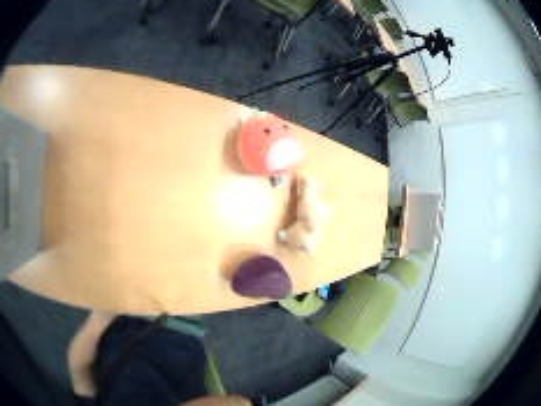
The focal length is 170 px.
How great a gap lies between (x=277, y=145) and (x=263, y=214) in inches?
6.37

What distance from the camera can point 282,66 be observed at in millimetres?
1245

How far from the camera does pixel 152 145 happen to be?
0.252 metres

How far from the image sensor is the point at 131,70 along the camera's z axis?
0.663 m

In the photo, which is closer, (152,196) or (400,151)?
(152,196)

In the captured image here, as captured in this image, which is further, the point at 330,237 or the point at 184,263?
the point at 330,237

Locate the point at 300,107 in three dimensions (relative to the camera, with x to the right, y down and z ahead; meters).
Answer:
(0.274, -0.804, 1.373)

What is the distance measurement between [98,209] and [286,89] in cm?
150.1

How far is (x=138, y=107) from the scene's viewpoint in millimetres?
228

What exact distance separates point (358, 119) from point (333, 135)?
0.617 metres

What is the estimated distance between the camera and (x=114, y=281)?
22.9 centimetres

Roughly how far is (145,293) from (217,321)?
4.370ft

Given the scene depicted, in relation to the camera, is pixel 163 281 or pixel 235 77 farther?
pixel 235 77

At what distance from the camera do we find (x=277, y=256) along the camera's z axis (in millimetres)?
426

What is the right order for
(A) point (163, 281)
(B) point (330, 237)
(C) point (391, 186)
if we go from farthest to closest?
(C) point (391, 186) → (B) point (330, 237) → (A) point (163, 281)

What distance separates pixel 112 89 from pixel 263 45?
58.24 inches

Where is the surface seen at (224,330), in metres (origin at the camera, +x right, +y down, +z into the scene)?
(-0.378, 1.146, 1.313)

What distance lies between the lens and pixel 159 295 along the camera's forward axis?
0.278 meters

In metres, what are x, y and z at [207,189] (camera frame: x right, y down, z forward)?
(-0.118, -0.026, 0.317)

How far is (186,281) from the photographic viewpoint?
1.010 feet

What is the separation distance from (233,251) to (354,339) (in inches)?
38.68

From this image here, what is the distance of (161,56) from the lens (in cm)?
74.7

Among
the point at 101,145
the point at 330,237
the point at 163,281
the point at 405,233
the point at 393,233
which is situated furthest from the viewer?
the point at 393,233
